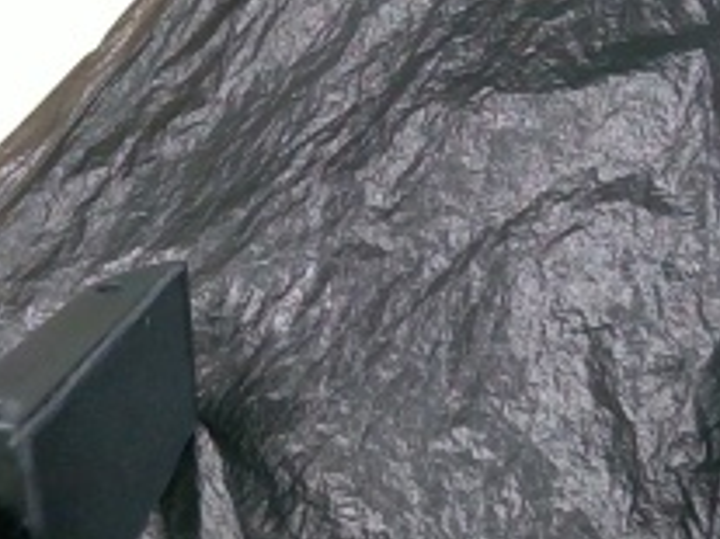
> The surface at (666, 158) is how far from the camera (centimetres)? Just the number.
13.1
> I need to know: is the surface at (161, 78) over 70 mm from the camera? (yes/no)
yes
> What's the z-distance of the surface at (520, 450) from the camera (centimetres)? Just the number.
11.6
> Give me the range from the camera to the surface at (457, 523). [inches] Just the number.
4.5
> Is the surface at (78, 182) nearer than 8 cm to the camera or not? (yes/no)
no
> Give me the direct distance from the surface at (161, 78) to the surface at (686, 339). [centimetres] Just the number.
10.2
